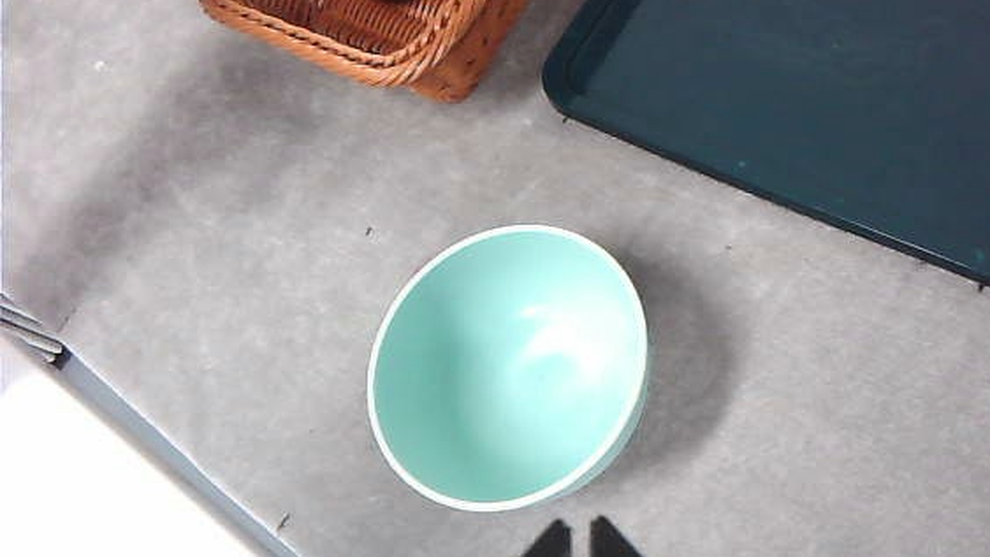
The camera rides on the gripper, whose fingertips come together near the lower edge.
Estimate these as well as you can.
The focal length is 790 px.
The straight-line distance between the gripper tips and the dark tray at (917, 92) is 12.1 inches.
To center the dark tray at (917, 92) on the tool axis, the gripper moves 5.9 inches right and 2.1 inches up.
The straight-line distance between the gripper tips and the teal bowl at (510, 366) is 9.6 inches.
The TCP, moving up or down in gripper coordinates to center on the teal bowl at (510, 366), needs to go 2.6 inches down.
